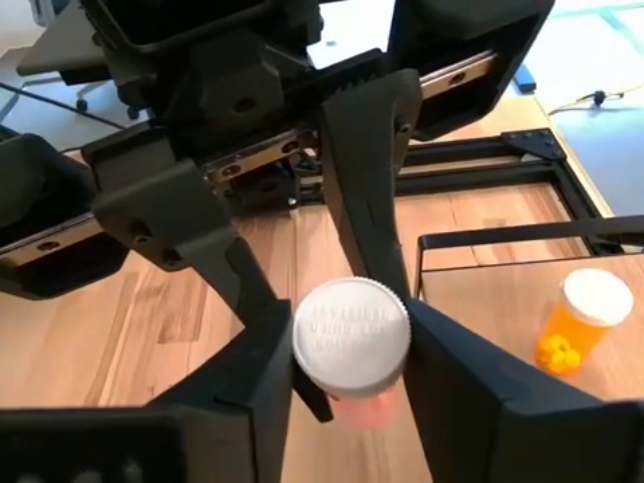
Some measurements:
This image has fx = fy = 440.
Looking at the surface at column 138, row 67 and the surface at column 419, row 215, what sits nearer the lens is the surface at column 138, row 67.
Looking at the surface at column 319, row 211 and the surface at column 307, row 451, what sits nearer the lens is the surface at column 307, row 451.
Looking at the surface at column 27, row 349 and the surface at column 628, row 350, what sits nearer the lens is the surface at column 628, row 350.
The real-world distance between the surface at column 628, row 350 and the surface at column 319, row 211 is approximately 35.7 cm.
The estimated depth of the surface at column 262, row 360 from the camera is 7.2 cm.
